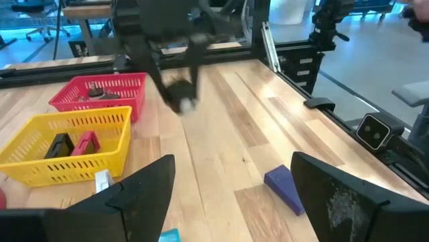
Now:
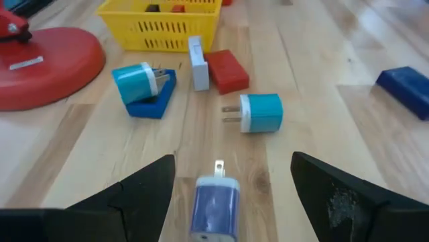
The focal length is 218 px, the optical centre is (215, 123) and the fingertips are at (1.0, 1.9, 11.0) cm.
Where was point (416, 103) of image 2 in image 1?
[290, 202]
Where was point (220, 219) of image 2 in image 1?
out of view
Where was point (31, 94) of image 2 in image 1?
out of view
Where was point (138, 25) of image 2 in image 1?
[43, 168]
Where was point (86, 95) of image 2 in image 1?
out of view
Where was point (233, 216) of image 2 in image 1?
out of view
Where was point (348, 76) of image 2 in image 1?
[243, 178]
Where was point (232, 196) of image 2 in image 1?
out of view
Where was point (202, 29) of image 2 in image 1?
[109, 163]
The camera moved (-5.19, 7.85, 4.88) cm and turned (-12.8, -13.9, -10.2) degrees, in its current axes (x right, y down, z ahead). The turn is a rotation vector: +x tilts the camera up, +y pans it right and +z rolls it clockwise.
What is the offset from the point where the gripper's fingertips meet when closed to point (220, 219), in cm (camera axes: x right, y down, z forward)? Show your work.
Match in image 1: out of view, so can't triangulate
Estimated depth ≈ 12.5 cm
Right of the camera = (x - centre x) · depth / focal length = (220 - 215) · 12.5 / 218 = 0.3 cm
Down from the camera = (y - centre y) · depth / focal length = (219 - 123) · 12.5 / 218 = 5.5 cm
Offset = (right, down, depth) - fingertips = (0.3, 5.5, 12.5) - (1.0, 1.9, 11.0) = (-0.7, 3.6, 1.5) cm
Between the fingers? no
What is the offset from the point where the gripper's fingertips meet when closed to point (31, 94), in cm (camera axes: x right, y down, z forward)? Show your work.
Match in image 1: out of view, so can't triangulate
Estimated depth ≈ 22.5 cm
Right of the camera ≈ -19.3 cm
Down from the camera ≈ -3.0 cm
Offset = (right, down, depth) - fingertips = (-19.3, -3.0, 22.5) - (1.0, 1.9, 11.0) = (-20.3, -4.9, 11.5) cm
Between the fingers? no
